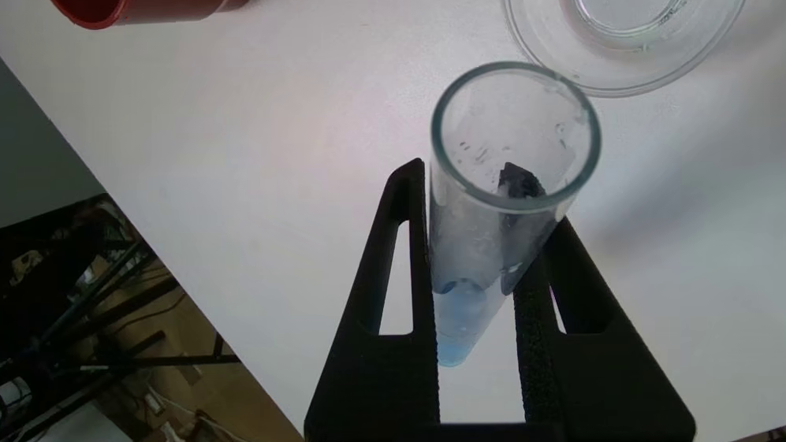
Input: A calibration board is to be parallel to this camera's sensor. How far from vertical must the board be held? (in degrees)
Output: 52
